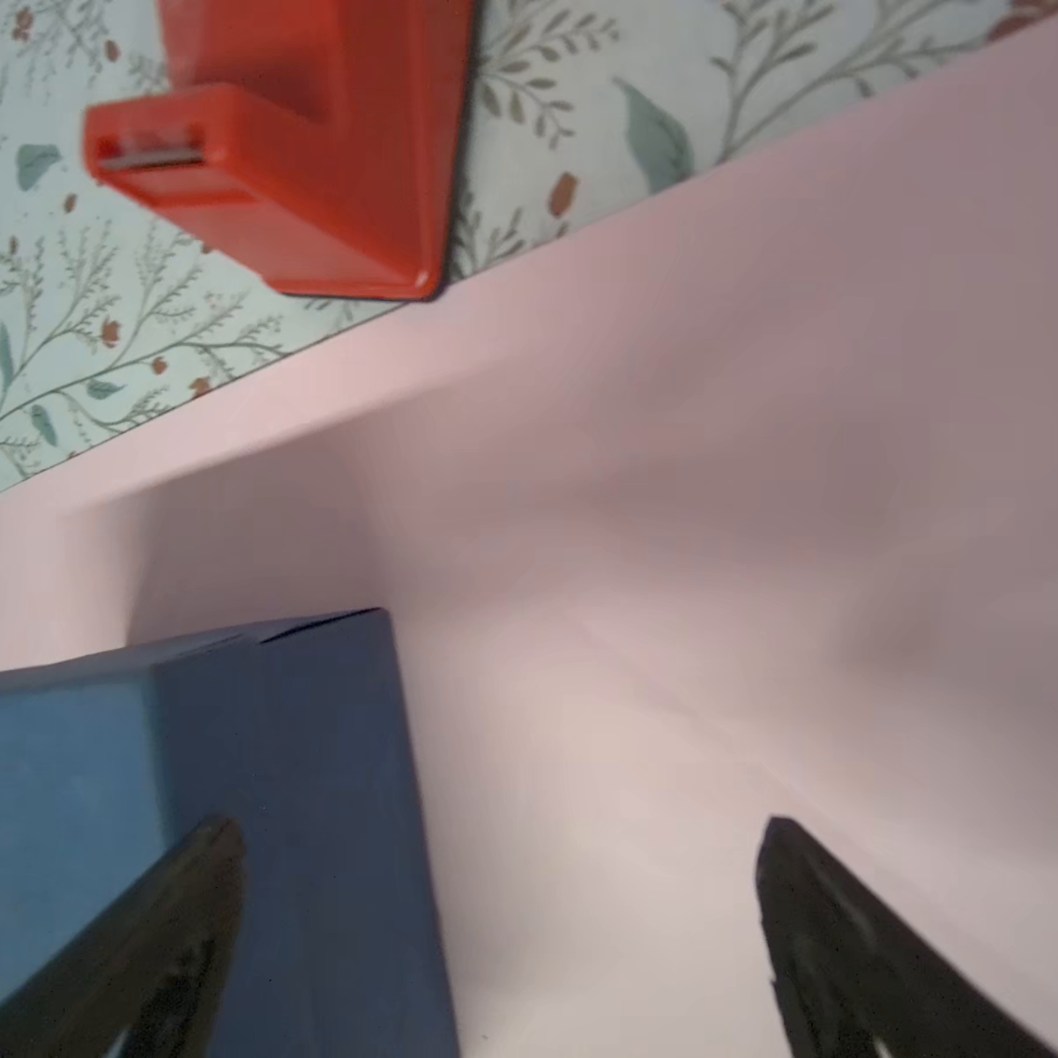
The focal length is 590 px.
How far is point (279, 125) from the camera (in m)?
0.11
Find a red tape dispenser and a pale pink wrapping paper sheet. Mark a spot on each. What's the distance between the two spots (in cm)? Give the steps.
Red tape dispenser: at (292, 156), depth ≈ 11.6 cm
Pale pink wrapping paper sheet: at (833, 504), depth ≈ 12.8 cm
Gap in the image plane ≈ 12.9 cm
Depth gap = 12.8 - 11.6 = 1.2 cm
Straight-line distance = √(gap in the image plane² + depth gap²) = √(12.9² + 1.2²) = 13.0 cm
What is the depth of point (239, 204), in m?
0.12
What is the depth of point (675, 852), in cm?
14.3
